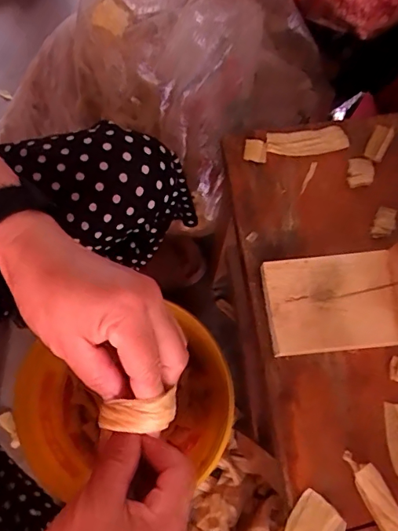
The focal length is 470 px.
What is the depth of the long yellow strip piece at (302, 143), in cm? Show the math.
Endpoints: (265, 147), (348, 138)
True span: about 7.6 cm
Span in the image = sqrt((348 - 265)^2 + (147 - 138)^2) = 83 px
Depth = focal length * true span / span in the image = 470 * 7.6 / 83 = 43.0 cm
